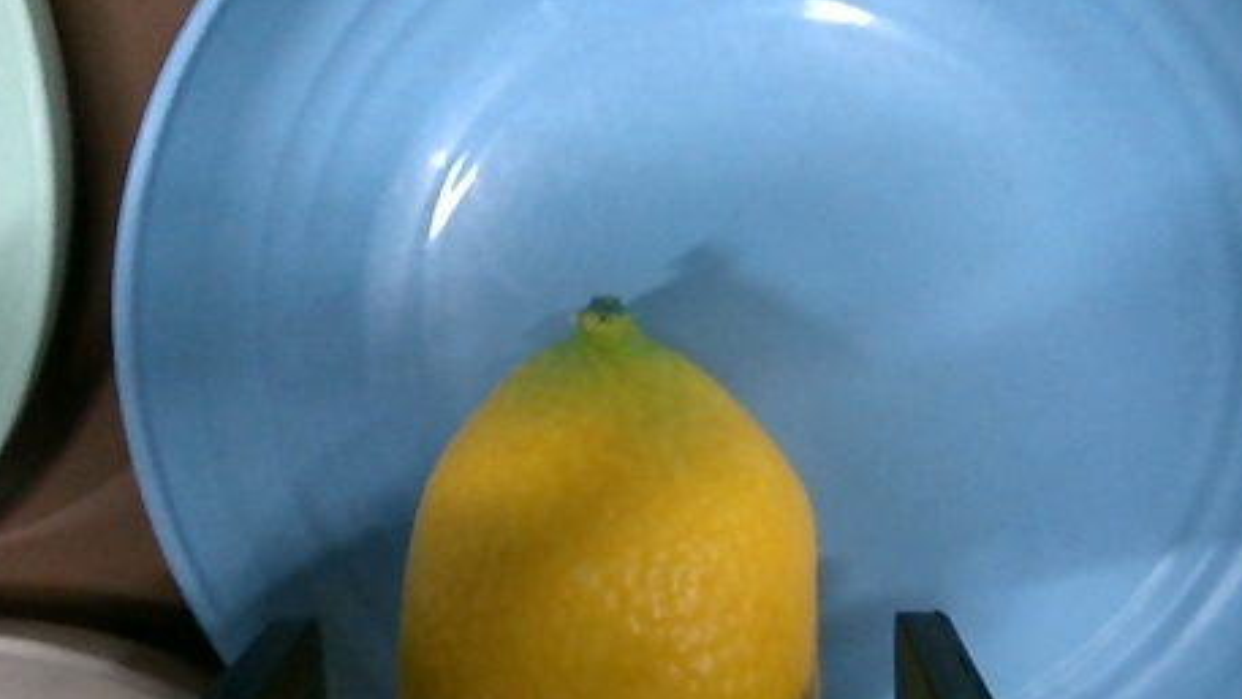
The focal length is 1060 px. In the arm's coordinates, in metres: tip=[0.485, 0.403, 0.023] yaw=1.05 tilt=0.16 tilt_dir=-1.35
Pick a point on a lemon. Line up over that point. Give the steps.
Lemon: pixel (610, 586)
Where the gripper would land: (611, 635)
Error right in the image: about 0.007 m
Error up in the image: about 0.030 m
Image right, in the arm's axes = (cos(yaw), sin(yaw)) = (cos(1.05), sin(1.05)) = (0.498, 0.867)
Image up, in the arm's axes = (-sin(yaw), cos(yaw)) = (-0.867, 0.498)
Move = error right * image right + error up * image up = 0.007 * (0.498, 0.867) + 0.030 * (-0.867, 0.498) = (-0.023, 0.021) m
Target = tip + move = (0.485, 0.403) + (-0.023, 0.021) = (0.462, 0.424) m
Distance to move = sqrt((-0.023)^2 + 0.021^2) = 0.031 m
Lined up before moving (within 0.02 m)? 0.031 >= 0.02, so no
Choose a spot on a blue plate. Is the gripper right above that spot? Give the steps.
Blue plate: pixel (832, 23)
Where the gripper would land: (611, 635)
Error right in the image: about 0.033 m
Error up in the image: about 0.094 m
Image right, in the arm's axes = (cos(yaw), sin(yaw)) = (cos(1.05), sin(1.05)) = (0.498, 0.867)
Image up, in the arm's axes = (-sin(yaw), cos(yaw)) = (-0.867, 0.498)
Move = error right * image right + error up * image up = 0.033 * (0.498, 0.867) + 0.094 * (-0.867, 0.498) = (-0.065, 0.075) m
Target = tip + move = (0.485, 0.403) + (-0.065, 0.075) = (0.420, 0.478) m
Distance to move = sqrt((-0.065)^2 + 0.075^2) = 0.099 m
Lined up (within 0.02 m)? 0.099 >= 0.02, so no
